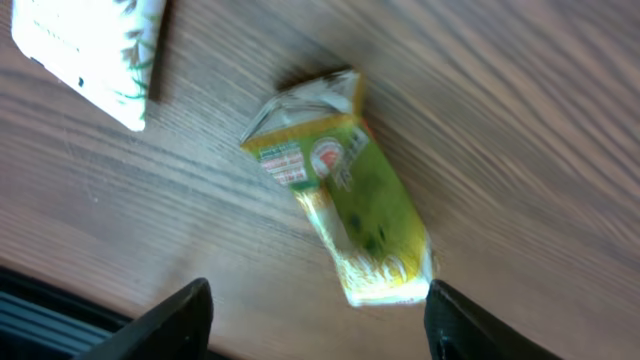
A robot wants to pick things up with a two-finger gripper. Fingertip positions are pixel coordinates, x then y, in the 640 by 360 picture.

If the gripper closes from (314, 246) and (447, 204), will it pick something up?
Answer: Yes

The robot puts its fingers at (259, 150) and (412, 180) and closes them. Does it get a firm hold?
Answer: No

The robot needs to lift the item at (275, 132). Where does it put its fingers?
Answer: [[274, 198], [408, 127]]

